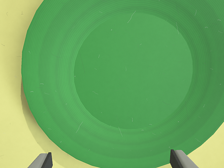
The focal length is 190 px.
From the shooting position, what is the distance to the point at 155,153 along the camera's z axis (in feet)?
0.89

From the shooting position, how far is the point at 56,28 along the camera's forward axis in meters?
0.21

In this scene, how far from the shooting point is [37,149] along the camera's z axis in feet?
0.90

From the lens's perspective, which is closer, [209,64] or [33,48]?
[33,48]

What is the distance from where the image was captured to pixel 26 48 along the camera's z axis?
20.8 centimetres

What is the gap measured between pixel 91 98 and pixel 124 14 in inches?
4.42

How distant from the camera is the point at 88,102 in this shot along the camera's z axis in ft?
0.83

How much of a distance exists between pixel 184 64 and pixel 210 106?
68 millimetres

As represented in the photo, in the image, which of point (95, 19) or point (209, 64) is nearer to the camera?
point (95, 19)

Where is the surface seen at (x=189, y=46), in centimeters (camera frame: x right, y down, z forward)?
(9.8, -4.7, 23.8)

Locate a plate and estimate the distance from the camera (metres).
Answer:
[126, 77], 0.246 metres

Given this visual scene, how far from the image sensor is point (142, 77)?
247 millimetres

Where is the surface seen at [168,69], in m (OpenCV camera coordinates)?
(0.074, -0.018, 0.246)

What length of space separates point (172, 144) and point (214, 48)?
5.49 inches

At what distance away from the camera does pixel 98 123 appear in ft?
0.86

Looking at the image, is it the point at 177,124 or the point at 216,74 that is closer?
the point at 216,74

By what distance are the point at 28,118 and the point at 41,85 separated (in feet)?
0.20

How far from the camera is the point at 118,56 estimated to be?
0.24 m
